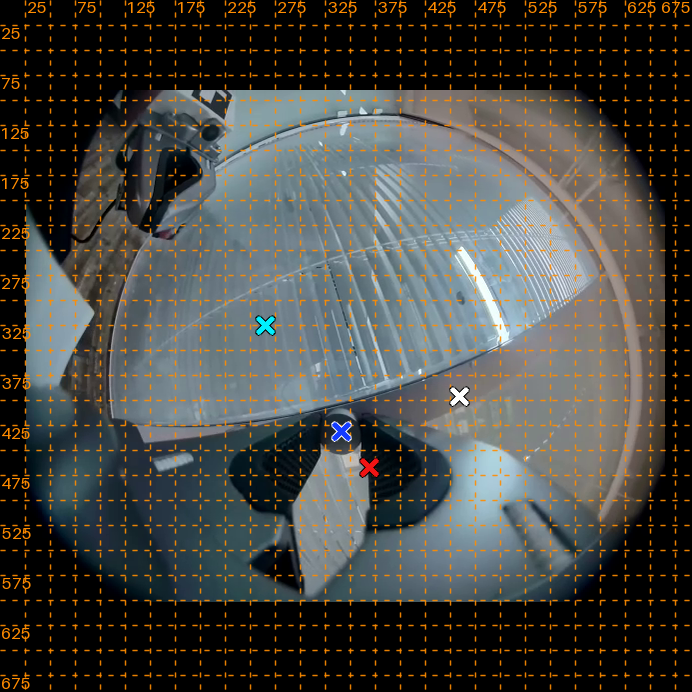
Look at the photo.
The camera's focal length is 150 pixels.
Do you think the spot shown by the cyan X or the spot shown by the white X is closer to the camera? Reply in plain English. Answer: The spot shown by the white X is nearer.
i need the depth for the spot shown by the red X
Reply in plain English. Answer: I'd say 9.1 centimetres.
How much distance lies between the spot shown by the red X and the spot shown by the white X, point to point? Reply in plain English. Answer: 8.7 centimetres or so.
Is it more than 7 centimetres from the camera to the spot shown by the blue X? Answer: yes
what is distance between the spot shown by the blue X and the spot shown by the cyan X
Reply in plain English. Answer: roughly 13.0 centimetres
